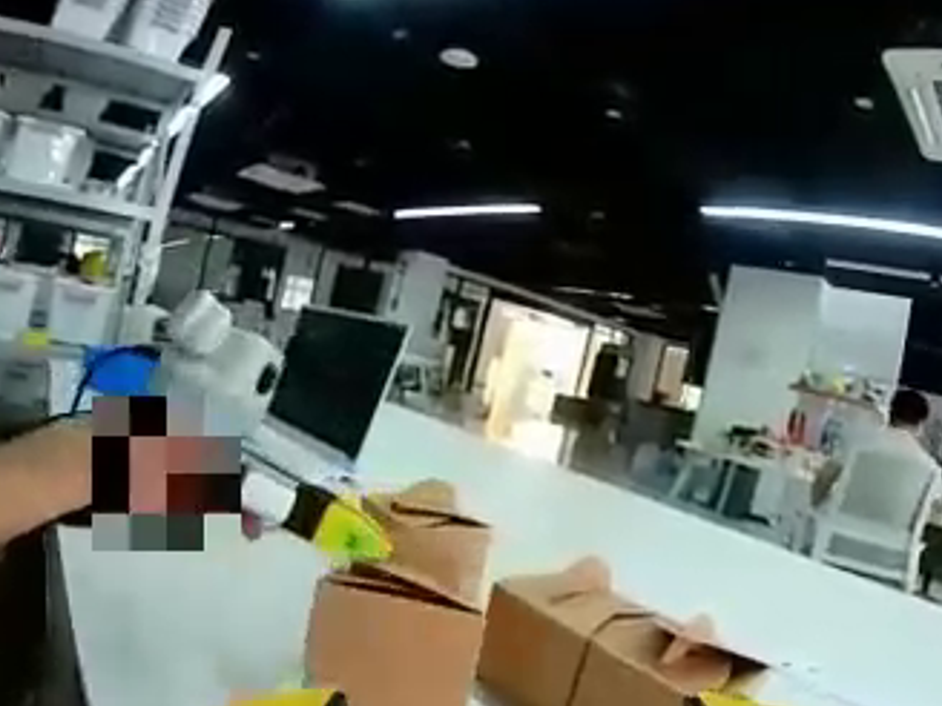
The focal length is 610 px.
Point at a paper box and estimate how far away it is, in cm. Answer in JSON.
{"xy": [394, 641], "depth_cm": 30.4}
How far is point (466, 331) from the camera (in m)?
5.251
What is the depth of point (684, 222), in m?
4.788
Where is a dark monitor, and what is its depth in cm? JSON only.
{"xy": [343, 354], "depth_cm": 98.8}
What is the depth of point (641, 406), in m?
5.153
